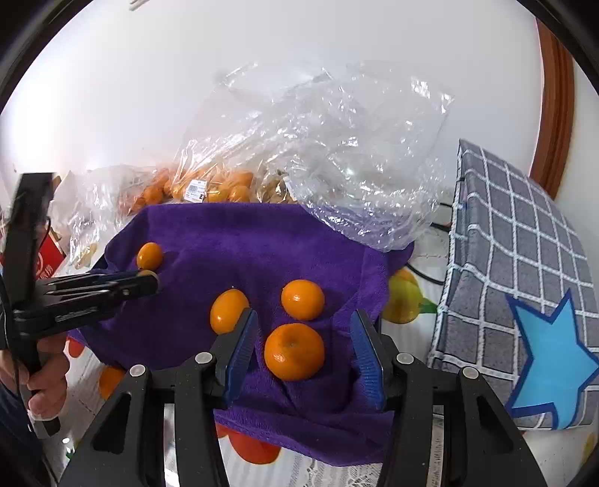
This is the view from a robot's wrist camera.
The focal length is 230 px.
**which one closer to camera, the spot at pixel <441, 182> or the spot at pixel <303, 63>?
[a] the spot at pixel <441, 182>
[b] the spot at pixel <303, 63>**
a

**Could you work out the distance between the spot at pixel <111, 312> and the spot at pixel <441, 182>?
[a] 30.5 cm
[b] 12.6 cm
[c] 19.6 cm**
a

**Which of the spot at pixel <495, 209> or the spot at pixel <111, 312> is the shorter distance from the camera?
[a] the spot at pixel <495, 209>
[b] the spot at pixel <111, 312>**
b

**From where the camera sits, does the spot at pixel <170, 217> lie nearer than the spot at pixel <193, 169>?
[a] Yes
[b] No**
a

**What depth does the camera see the spot at pixel <390, 248> at?
[a] 18.4 cm
[b] 13.1 cm
[c] 9.3 cm**
a

**In the actual world, the spot at pixel <495, 209> is how far from the spot at pixel <303, 63>?
[a] 34.4 cm
[b] 19.5 cm**
a

**Kindly provide the distance between the spot at pixel <390, 248> and the spot at pixel <193, 169>.
[a] 23.5 cm
[b] 16.0 cm
[c] 34.4 cm
[d] 10.9 cm**
c

